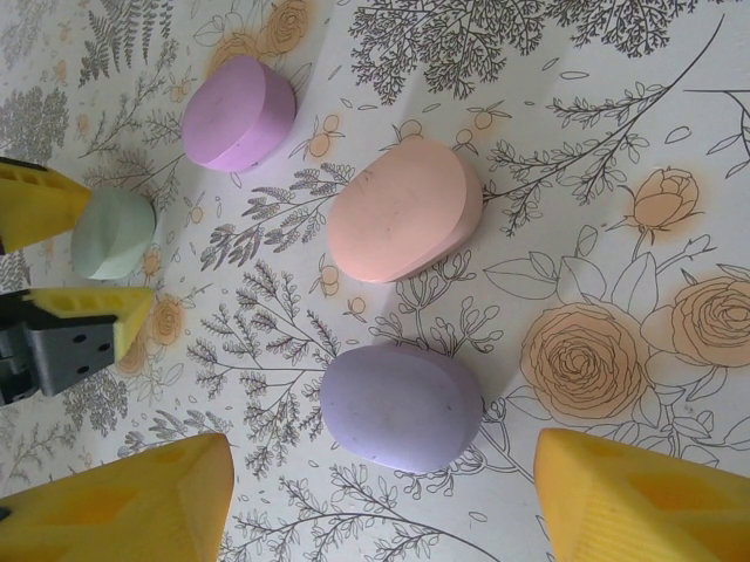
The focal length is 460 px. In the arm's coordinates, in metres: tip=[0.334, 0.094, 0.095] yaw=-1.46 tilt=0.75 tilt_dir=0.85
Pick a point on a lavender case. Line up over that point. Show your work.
Lavender case: pixel (400, 406)
Going straight down, the gripper lands at: (505, 396)
Gap right in the picture ≈ -0.027 m
Gap up in the picture ≈ -0.001 m
Picture right, in the arm's axes = (cos(yaw), sin(yaw)) = (cos(-1.46), sin(-1.46)) = (0.111, -0.994)
Picture up, in the arm's axes = (-sin(yaw), cos(yaw)) = (0.994, 0.111)
Move = gap right * picture right + gap up * picture up = -0.027 * (0.111, -0.994) + (-0.001) * (0.994, 0.111) = (-0.004, 0.027) m
Goal = tip + move = (0.334, 0.094) + (-0.004, 0.027) = (0.330, 0.121) m
Length of the move = sqrt((-0.004)^2 + 0.027^2) = 0.027 m
Lined up to begin with (within 0.02 m)? 0.027 >= 0.02, so no
